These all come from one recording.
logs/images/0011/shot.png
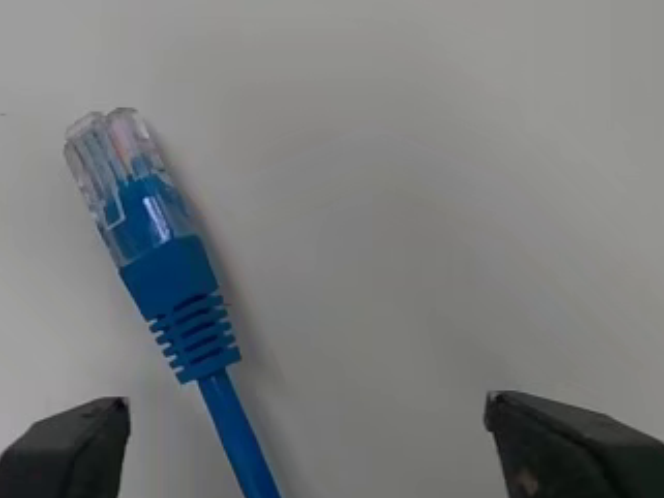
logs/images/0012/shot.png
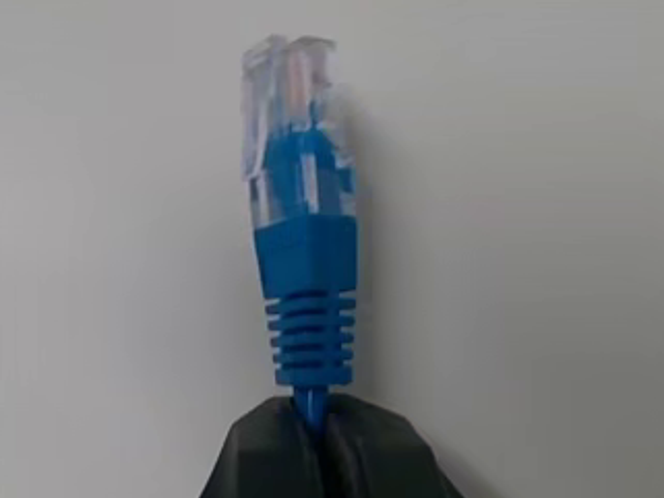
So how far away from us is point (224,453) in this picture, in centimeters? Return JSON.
{"answer_cm": 7.7}
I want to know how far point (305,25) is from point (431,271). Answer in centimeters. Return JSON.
{"answer_cm": 3.4}
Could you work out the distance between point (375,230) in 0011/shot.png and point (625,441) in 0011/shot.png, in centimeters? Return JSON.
{"answer_cm": 6.0}
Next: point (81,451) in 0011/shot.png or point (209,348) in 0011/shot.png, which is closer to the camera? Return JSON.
{"answer": "point (81,451) in 0011/shot.png"}
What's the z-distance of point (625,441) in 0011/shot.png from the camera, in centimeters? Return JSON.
{"answer_cm": 8.0}
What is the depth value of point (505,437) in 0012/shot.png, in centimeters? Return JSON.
{"answer_cm": 9.6}
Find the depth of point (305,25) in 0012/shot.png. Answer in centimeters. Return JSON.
{"answer_cm": 10.6}
